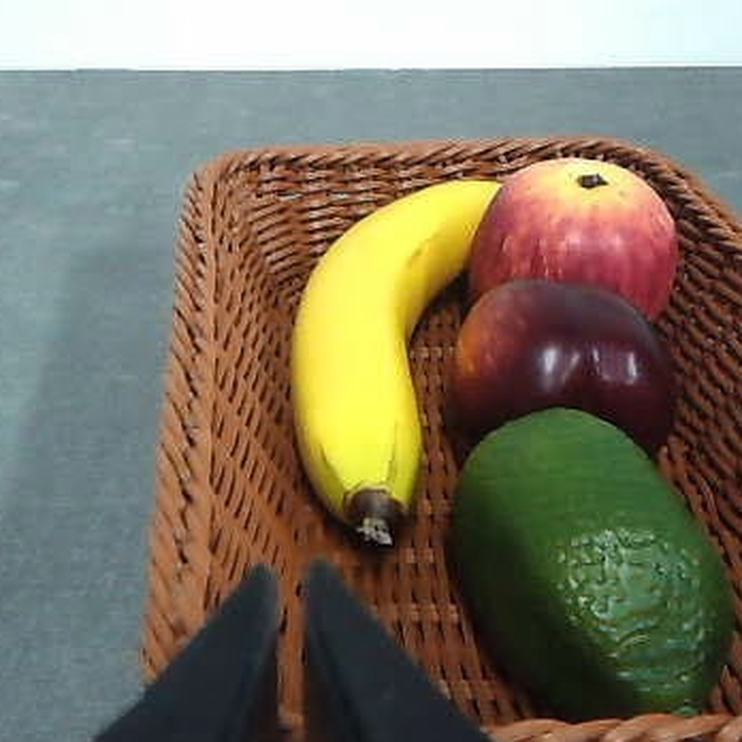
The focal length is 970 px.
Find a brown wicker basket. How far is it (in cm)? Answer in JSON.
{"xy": [212, 401], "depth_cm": 25.5}
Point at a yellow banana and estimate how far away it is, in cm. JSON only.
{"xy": [365, 350], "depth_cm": 29.1}
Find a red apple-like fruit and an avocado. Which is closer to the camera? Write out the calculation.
Red apple-like fruit: at (576, 227), depth ≈ 31.3 cm
Avocado: at (589, 561), depth ≈ 21.3 cm
Compare the depths: 21.3 < 31.3
Answer: avocado
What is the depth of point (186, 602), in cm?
19.5
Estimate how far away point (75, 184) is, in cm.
51.9
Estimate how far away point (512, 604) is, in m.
0.23
